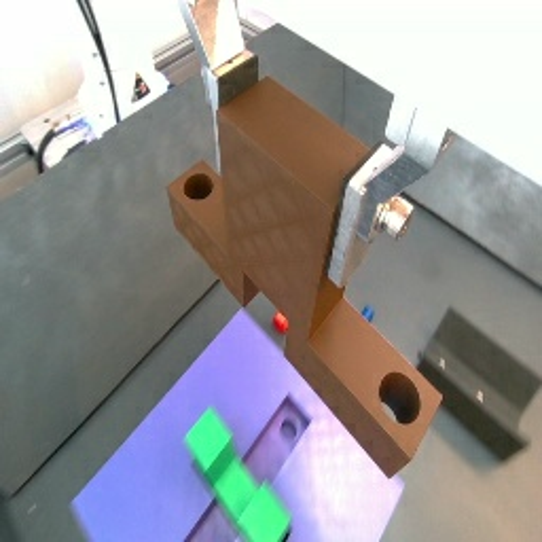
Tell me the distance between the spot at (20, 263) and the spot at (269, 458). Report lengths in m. 0.316m
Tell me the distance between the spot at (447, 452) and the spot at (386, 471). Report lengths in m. 0.278m
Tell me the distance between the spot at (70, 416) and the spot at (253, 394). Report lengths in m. 0.222m
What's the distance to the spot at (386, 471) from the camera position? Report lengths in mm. 173mm
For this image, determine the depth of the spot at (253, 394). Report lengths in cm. 36.7cm
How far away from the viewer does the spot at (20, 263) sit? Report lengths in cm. 36.0cm
